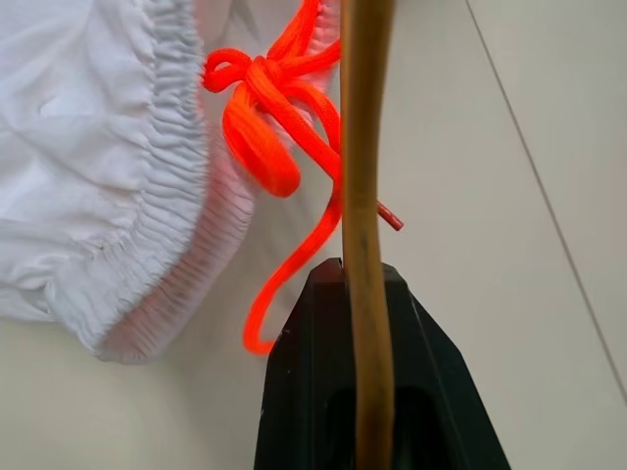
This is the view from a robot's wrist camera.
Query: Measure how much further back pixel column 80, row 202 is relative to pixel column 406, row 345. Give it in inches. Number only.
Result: 1.4
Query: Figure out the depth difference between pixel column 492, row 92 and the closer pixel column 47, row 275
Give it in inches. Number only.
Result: 6.0
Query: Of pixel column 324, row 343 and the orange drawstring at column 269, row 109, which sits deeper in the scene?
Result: orange drawstring at column 269, row 109
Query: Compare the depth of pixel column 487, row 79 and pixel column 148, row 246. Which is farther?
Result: pixel column 487, row 79
